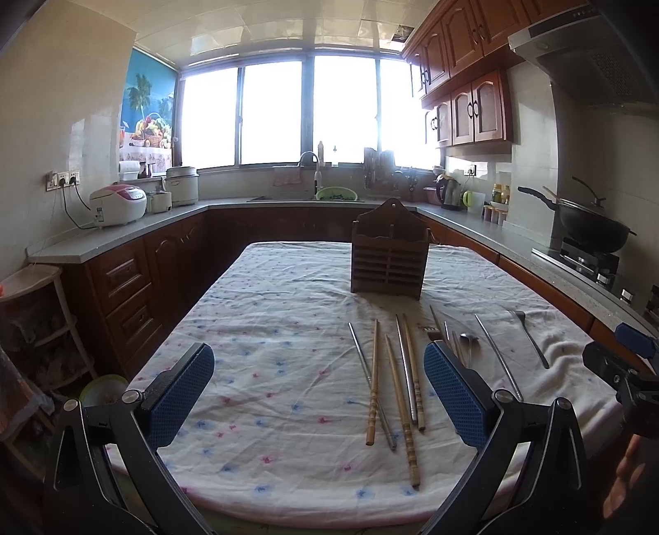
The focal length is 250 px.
Q1. Pixel column 311, row 70 — depth?
A: 3171 mm
B: 1870 mm
A1. B

Q2. How far is pixel column 171, row 349 from me, looking through this camera?
A: 1222 mm
B: 309 mm
C: 615 mm
A2. B

Q3. Estimate the distance between the camera and pixel column 313, row 361.
A: 610 mm
B: 78 mm
C: 155 mm
D: 308 mm
A3. D

Q4. Which has the larger distance to the camera, pixel column 261, row 104 or pixel column 398, row 389?
A: pixel column 398, row 389
B: pixel column 261, row 104
A4. B

Q5. ok so pixel column 239, row 480 and pixel column 506, row 220, which one is further away from the camera in this shot
A: pixel column 239, row 480
B: pixel column 506, row 220
A5. B

